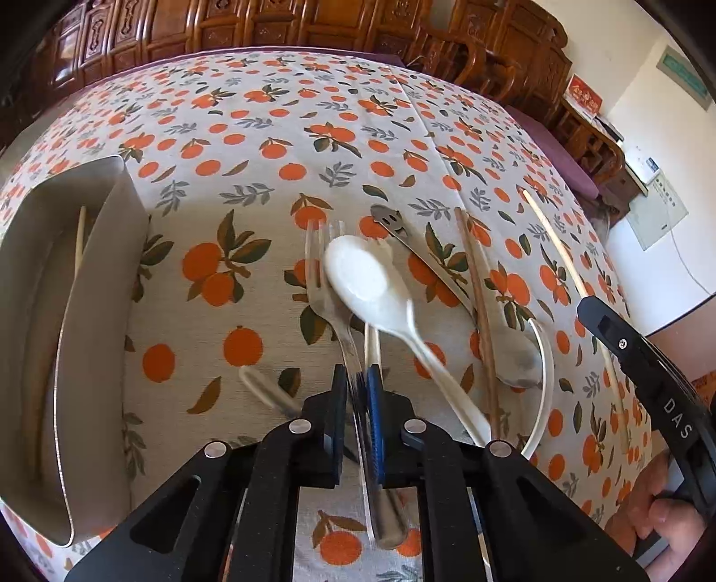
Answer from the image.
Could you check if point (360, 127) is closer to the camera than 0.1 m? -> no
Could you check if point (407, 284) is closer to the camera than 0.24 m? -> yes
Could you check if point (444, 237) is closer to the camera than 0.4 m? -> yes
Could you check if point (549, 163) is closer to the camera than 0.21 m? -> no
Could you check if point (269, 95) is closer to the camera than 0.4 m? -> yes
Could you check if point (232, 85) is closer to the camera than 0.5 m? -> yes
